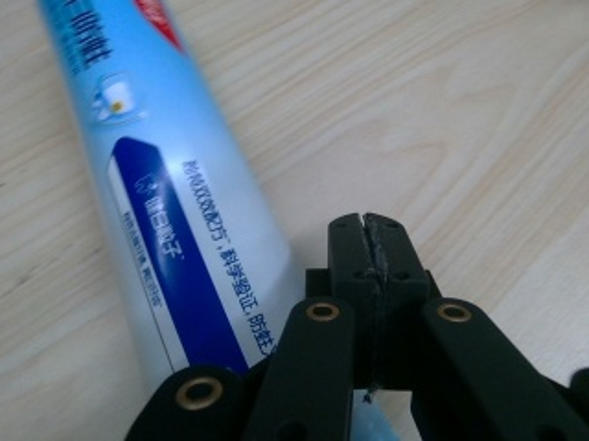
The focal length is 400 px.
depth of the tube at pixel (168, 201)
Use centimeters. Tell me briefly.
In this image, the depth of the tube at pixel (168, 201) is roughly 10.8 cm.
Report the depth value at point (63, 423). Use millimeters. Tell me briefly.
The range from the camera to point (63, 423) is 104 mm.
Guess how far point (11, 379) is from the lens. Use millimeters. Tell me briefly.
The distance from the camera to point (11, 379) is 109 mm.
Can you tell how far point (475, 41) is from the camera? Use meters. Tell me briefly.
Seen from the camera, point (475, 41) lies at a depth of 0.156 m.
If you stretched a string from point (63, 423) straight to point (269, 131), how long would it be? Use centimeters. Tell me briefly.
Taking depth into account, point (63, 423) and point (269, 131) are 10.2 cm apart.
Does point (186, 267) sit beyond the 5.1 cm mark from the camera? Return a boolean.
True
